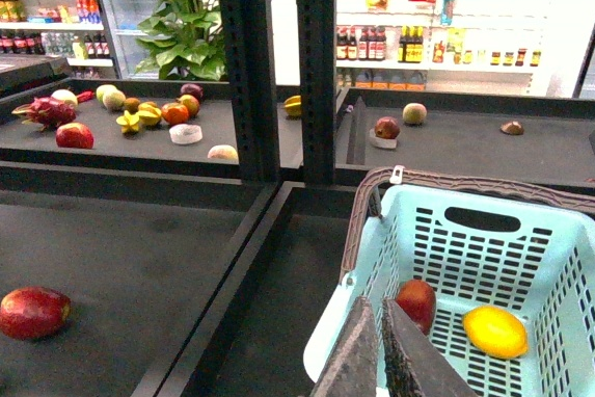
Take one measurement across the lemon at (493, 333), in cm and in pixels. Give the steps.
Physical size ≈ 6.8 cm
Opposite edges: (479, 348), (513, 315)
Size in pixels = √((513 − 479)² + (348 − 315)²) = 47 px
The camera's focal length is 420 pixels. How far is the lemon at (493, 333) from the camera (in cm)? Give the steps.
Distance from the camera = focal length × physical size / size in pixels = 420 × 6.8 / 47 = 60.8 cm
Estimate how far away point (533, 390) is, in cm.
53.9
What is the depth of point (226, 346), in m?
0.596
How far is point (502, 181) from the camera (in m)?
0.394
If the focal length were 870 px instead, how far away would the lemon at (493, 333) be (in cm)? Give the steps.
Distance from the camera = focal length × physical size / size in pixels = 870 × 6.8 / 47 = 125.9 cm
